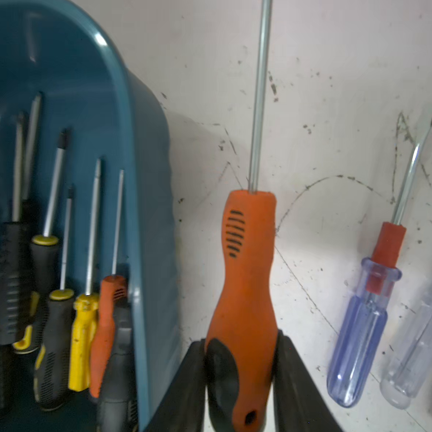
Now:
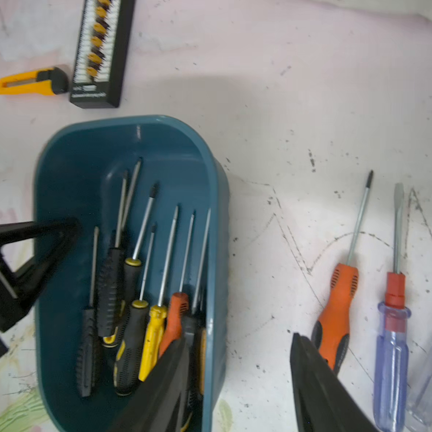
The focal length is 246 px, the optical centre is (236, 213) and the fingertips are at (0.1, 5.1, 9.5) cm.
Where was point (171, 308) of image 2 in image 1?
[102, 297]
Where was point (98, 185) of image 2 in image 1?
out of view
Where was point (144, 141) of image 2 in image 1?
[42, 65]
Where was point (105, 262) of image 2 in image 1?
[1, 243]
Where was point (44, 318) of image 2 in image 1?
out of view
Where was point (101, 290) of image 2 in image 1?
out of view
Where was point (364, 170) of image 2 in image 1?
[339, 93]
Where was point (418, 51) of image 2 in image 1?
out of view
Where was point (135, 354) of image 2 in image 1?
[60, 359]
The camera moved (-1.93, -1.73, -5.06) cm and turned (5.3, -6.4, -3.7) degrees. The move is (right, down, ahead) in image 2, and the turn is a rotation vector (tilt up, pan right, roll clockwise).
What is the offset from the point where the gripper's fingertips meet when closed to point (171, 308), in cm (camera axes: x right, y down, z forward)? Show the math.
Match in image 1: (102, 297)
Lens distortion: small
Corrected for the turn = (102, 297) rotated by (-5.3, 6.4, 3.7) degrees = (126, 310)
Parallax in x = 126 - 171 = -45 px
Pixels from centre = 126 - 236 = -110 px
Depth = (focal length * move right - pixels from centre * move ahead) / parallax = (246 * (-1.93) - (-110) * (-5.06)) / (-45) = (-474.78 - 556.6) / (-45) = -1031.38 / (-45) = 22.9 cm
Right of the camera: about -6.0 cm
Down from the camera: about 8.3 cm
Offset = (right, down, depth) - fingertips = (-6.0, 8.3, 22.9) - (0.1, 5.1, 9.5) = (-6.1, 3.2, 13.4) cm
Between the fingers? no
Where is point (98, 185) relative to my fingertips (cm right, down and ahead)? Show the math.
Match in image 1: out of view, so can't triangulate
Depth by eye: about 25.9 cm
Right of the camera: about -14.5 cm
Down from the camera: about -2.7 cm
Offset = (right, down, depth) - fingertips = (-14.5, -2.7, 25.9) - (0.1, 5.1, 9.5) = (-14.6, -7.8, 16.4) cm
Between the fingers? no
